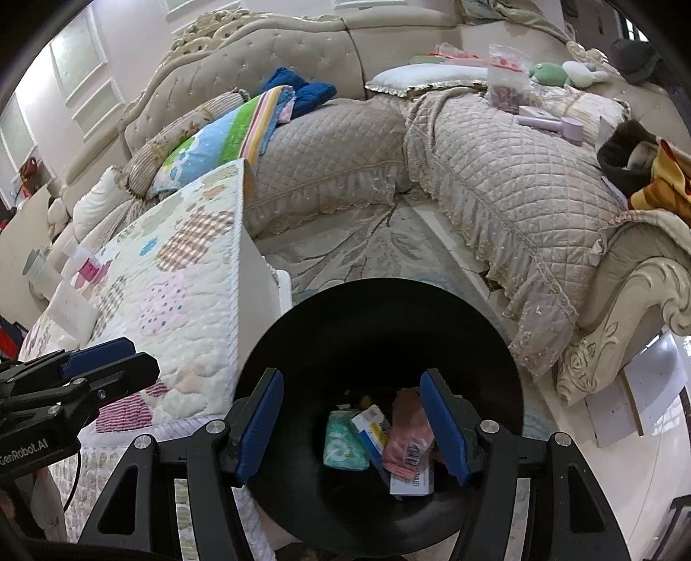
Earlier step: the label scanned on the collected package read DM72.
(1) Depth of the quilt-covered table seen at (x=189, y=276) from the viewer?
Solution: approximately 25.1 cm
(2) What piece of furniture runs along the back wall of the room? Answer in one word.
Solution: Sofa
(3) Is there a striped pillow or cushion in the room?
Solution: Yes, there is.
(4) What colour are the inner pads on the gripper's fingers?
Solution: Blue
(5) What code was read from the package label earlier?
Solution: DM72
